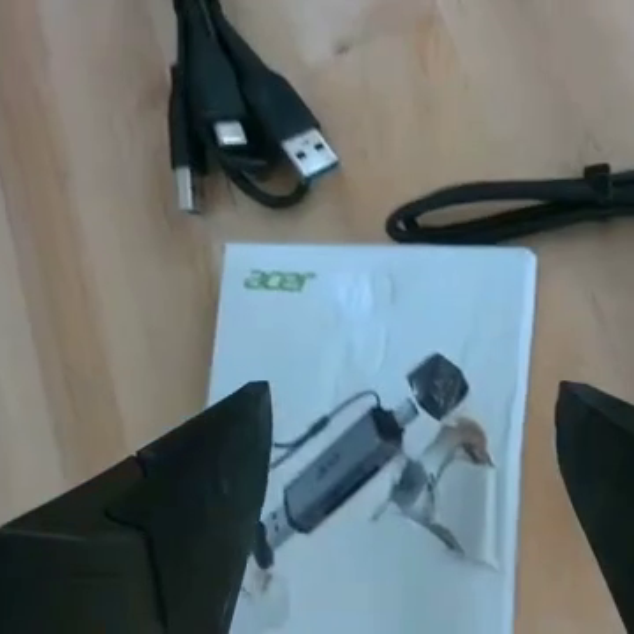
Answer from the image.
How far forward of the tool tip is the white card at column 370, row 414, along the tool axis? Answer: 1.2 inches
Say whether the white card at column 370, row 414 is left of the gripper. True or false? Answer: true
